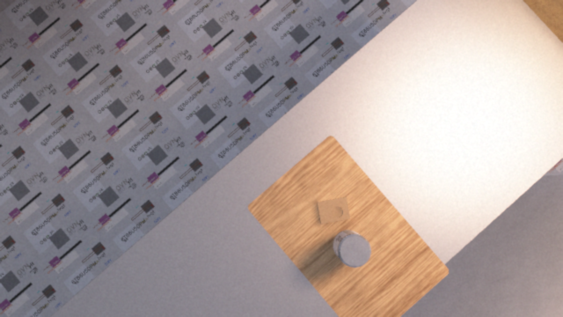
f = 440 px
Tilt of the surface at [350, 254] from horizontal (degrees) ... 0°
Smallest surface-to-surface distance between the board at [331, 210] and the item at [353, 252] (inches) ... 1.0 in
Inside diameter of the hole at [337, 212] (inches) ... 1.1 in
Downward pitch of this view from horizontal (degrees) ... 86°
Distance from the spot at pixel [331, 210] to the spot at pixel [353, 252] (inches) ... 5.5 in
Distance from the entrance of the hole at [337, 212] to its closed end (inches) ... 0.2 in
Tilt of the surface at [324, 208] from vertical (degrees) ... 89°
